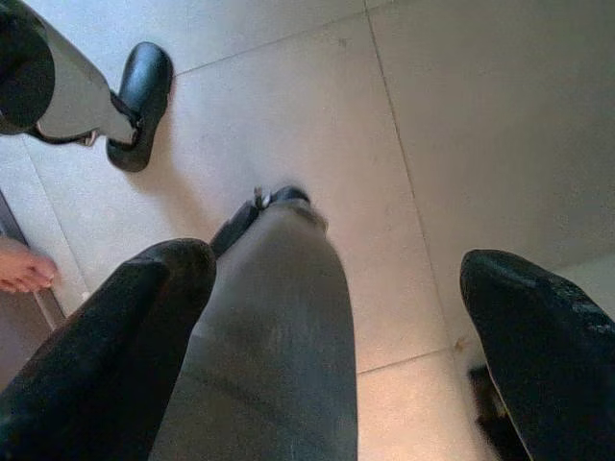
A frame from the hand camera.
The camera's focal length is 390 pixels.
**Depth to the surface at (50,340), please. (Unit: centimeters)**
The camera is separated from the surface at (50,340) by 6.0 cm.

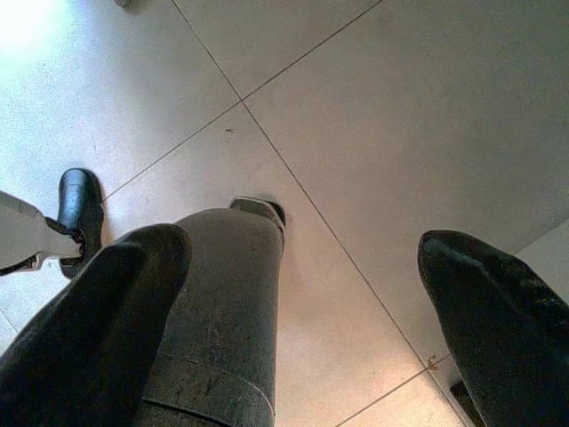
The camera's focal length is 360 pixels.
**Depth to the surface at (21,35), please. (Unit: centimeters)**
The camera is separated from the surface at (21,35) by 59.2 cm.

